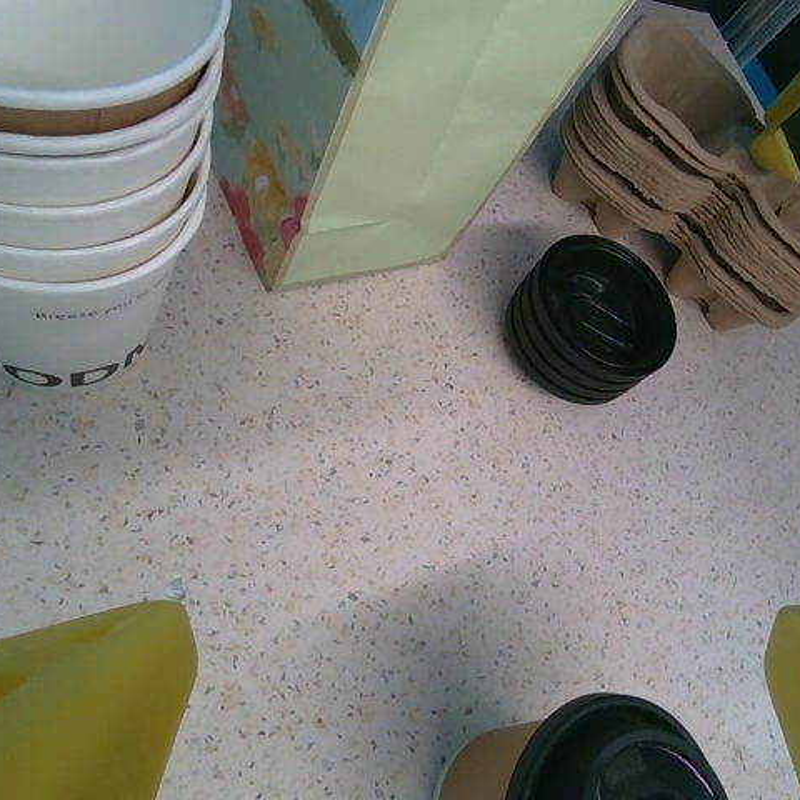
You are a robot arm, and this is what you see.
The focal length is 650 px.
If you faced the camera, which of your ears, left or right, would be farther from the takeout coffee? Return JSON. -> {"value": "right"}
Sorting detections by x ascending, would the takeout coffee come after or before an object sitting exactly at the image centre? Return JSON. -> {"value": "after"}
